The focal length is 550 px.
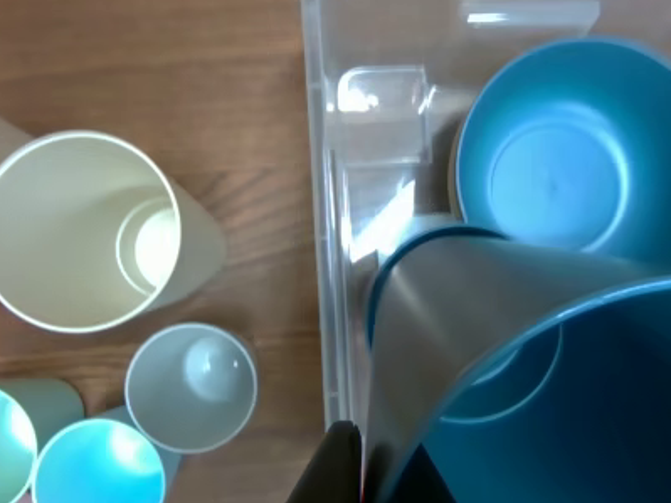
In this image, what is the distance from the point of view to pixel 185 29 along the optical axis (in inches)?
16.82

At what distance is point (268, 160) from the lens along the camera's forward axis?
422 millimetres

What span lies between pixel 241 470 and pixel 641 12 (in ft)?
1.37

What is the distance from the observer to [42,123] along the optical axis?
0.42 meters

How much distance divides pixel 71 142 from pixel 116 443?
217 mm

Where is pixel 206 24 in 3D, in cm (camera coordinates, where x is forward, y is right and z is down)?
(42.7, -9.9, -17.5)

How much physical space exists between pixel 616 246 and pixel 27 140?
0.37 meters

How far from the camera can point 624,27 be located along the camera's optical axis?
13.74 inches

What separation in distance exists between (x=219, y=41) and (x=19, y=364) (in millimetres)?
283

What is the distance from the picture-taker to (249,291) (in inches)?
16.42

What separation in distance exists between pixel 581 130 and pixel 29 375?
17.25 inches

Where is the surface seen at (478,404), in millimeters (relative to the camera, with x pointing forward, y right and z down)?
(175, 47, 50)

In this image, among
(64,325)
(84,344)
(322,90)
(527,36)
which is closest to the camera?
(64,325)

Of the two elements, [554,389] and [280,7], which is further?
[280,7]

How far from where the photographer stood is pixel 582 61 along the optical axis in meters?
0.34

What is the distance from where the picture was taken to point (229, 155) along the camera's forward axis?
1.385 ft

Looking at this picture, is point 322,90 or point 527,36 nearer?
point 322,90

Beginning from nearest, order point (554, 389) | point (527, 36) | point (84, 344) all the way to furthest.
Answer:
1. point (554, 389)
2. point (527, 36)
3. point (84, 344)

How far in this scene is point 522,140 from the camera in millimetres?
375

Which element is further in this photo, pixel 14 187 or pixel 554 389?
pixel 14 187

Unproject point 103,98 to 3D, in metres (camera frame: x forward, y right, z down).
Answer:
(0.425, -0.174, -0.116)

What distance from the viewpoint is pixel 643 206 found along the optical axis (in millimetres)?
367

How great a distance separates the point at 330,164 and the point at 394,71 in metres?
0.16
